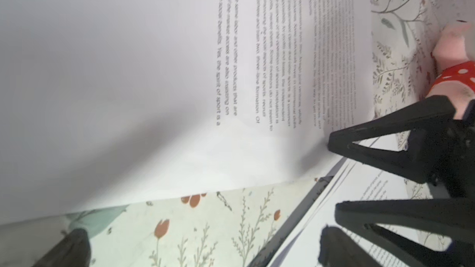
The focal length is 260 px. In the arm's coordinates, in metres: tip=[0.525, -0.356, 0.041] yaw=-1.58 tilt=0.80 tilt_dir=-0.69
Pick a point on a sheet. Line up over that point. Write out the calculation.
Sheet: pixel (178, 67)
Spot straight below the gripper: (167, 216)
Offset right in the image ≈ 0.004 m
Offset up in the image ≈ 0.068 m
Image right, in the arm's axes = (cos(yaw), sin(yaw)) = (cos(-1.58), sin(-1.58)) = (-0.009, -1.000)
Image up, in the arm's axes = (-sin(yaw), cos(yaw)) = (1.000, -0.009)
Move = offset right × image right + offset up × image up = 0.004 × (-0.009, -1.000) + 0.068 × (1.000, -0.009) = (0.068, -0.005) m
Goal = tip + move = (0.525, -0.356) + (0.068, -0.005) = (0.593, -0.361) m
Distance to move = √(0.068² + (-0.005)²) = 0.068 m
Already lined up (within 0.02 m)? 0.068 ≥ 0.02, so no
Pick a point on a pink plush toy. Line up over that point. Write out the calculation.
Pink plush toy: pixel (460, 81)
Spot straight below the gripper: (167, 216)
Offset right in the image ≈ 0.348 m
Offset up in the image ≈ 0.088 m
Image right, in the arm's axes = (cos(yaw), sin(yaw)) = (cos(-1.58), sin(-1.58)) = (-0.009, -1.000)
Image up, in the arm's axes = (-sin(yaw), cos(yaw)) = (1.000, -0.009)
Move = offset right × image right + offset up × image up = 0.348 × (-0.009, -1.000) + 0.088 × (1.000, -0.009) = (0.085, -0.349) m
Goal = tip + move = (0.525, -0.356) + (0.085, -0.349) = (0.610, -0.705) m
Distance to move = √(0.085² + (-0.349)²) = 0.359 m
Already lined up (within 0.02 m)? 0.359 ≥ 0.02, so no
